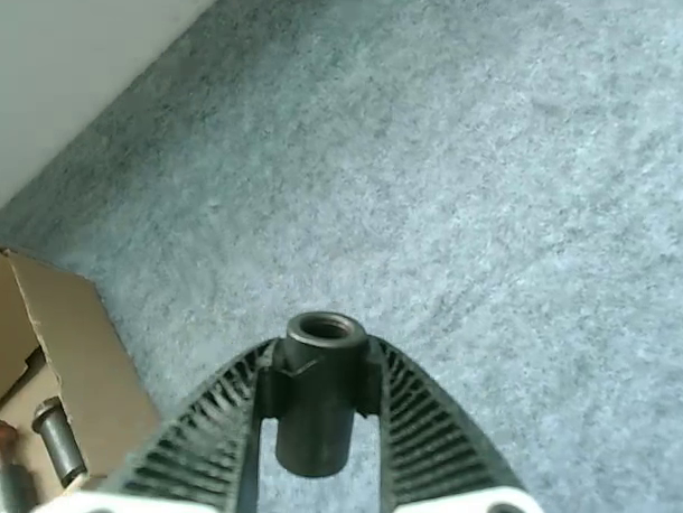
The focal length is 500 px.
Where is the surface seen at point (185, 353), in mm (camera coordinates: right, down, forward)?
(-75, 47, 247)

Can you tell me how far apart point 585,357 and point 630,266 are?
35 millimetres

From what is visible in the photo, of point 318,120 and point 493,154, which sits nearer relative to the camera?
point 493,154

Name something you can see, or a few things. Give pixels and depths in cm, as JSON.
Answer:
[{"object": "upright black sleeve", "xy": [320, 406], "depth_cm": 11.5}]

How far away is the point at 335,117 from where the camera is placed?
10.31 inches

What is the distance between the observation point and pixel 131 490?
78 millimetres

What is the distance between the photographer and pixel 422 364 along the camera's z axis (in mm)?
188

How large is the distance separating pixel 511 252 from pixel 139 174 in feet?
0.792

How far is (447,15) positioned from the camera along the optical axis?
252mm

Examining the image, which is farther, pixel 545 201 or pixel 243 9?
pixel 243 9

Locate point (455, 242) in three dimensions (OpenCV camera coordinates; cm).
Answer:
(4.6, -0.6, 20.2)

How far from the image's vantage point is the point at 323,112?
0.877ft

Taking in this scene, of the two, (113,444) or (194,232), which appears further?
(194,232)

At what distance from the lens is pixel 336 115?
0.859ft

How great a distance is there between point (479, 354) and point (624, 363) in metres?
0.045

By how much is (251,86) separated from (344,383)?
23.7 centimetres

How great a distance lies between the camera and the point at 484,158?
210 millimetres

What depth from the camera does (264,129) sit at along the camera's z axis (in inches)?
11.18
